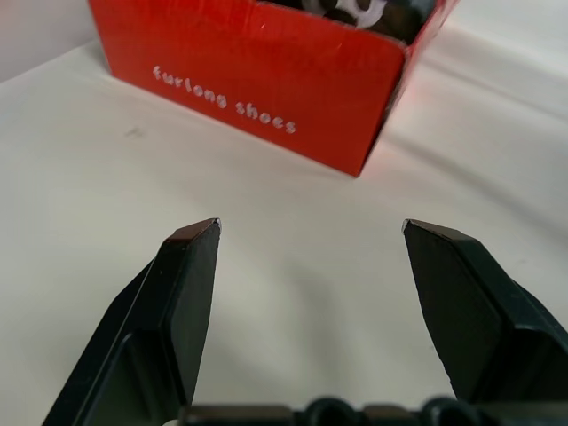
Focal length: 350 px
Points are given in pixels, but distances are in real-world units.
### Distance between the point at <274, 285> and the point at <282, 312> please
1.3 centimetres

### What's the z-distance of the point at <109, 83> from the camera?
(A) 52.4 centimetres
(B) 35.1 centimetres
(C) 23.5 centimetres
C

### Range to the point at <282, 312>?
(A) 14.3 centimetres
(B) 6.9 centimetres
A

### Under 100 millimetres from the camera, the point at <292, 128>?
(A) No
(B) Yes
A

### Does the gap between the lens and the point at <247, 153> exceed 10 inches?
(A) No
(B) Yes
A

